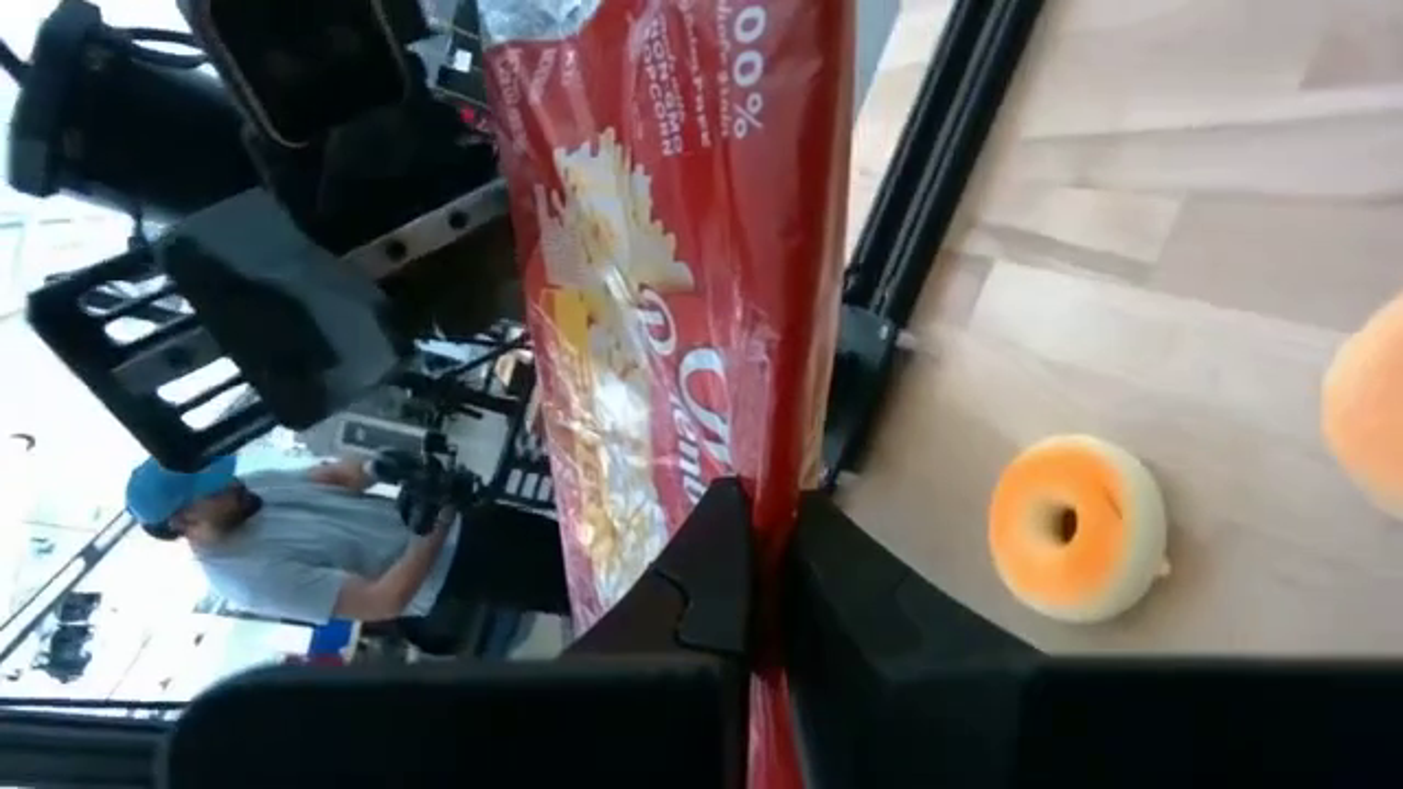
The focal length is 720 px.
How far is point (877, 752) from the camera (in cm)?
6.1
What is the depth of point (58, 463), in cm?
372.0
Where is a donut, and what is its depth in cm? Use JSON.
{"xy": [1079, 502], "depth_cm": 31.5}
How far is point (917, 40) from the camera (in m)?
0.589
